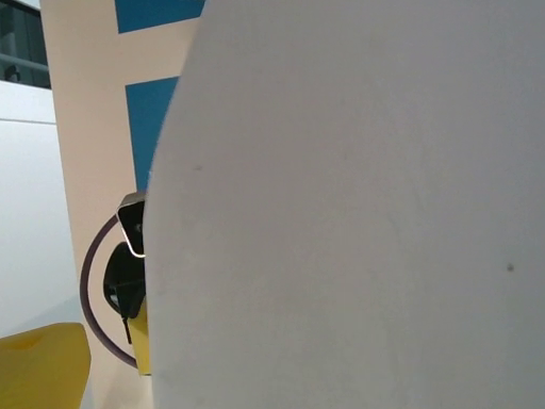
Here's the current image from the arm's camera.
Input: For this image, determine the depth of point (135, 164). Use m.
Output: Point (135, 164) sits about 0.859 m away.
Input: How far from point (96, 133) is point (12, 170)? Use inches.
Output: About 47.4 in apart.
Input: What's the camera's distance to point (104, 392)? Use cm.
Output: Estimated at 98.7 cm.
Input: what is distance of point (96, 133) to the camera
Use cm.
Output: Point (96, 133) sits about 86.9 cm away.
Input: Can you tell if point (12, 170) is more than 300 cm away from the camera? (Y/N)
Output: N
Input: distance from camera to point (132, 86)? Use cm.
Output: Its depth is about 83.1 cm.
